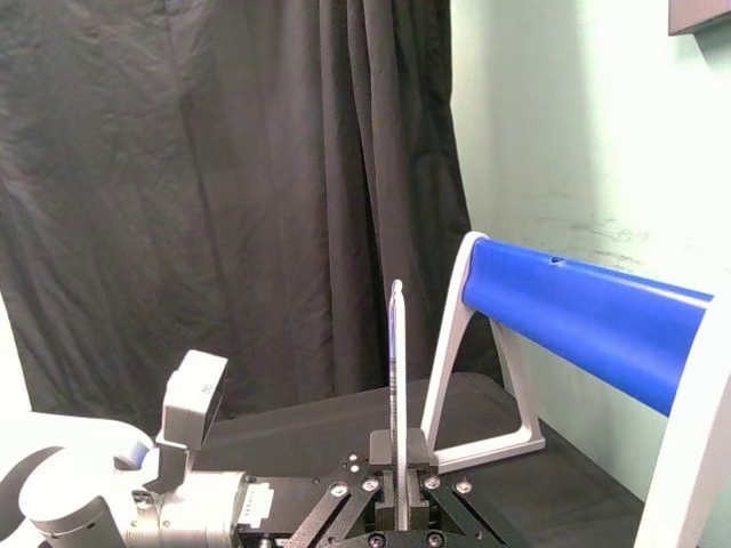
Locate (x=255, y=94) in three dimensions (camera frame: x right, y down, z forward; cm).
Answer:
(-28.3, -46.2, 110.4)

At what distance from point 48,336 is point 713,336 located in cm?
157.5

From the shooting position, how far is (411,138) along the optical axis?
0.909m

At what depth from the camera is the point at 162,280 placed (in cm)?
124.0

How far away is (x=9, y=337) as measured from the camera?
1327 millimetres

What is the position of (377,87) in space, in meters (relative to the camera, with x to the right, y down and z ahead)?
(0.014, -0.371, 0.858)

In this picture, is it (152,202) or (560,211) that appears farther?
(152,202)

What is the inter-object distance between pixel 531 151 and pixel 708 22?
44.4 cm

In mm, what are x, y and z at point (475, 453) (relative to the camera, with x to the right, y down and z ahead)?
(126, 206, 533)

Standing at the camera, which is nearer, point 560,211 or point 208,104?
point 560,211

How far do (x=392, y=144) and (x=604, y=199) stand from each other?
1.315 feet

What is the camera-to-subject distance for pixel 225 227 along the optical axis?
1.185 meters

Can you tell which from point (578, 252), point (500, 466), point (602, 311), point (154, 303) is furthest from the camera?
point (154, 303)

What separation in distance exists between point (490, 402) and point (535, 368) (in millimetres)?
508

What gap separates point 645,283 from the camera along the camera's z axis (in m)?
0.271

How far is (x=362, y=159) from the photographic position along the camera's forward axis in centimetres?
100.0

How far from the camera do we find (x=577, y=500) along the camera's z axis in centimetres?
46.2

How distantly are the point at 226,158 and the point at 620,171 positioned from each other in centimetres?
89.1

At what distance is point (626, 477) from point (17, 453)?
956 millimetres

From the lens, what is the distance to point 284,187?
1.131m

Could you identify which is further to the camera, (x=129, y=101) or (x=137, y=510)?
(x=129, y=101)

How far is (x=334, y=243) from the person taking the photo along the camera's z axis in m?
1.033

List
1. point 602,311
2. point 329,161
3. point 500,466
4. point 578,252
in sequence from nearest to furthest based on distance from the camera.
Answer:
point 602,311
point 500,466
point 578,252
point 329,161
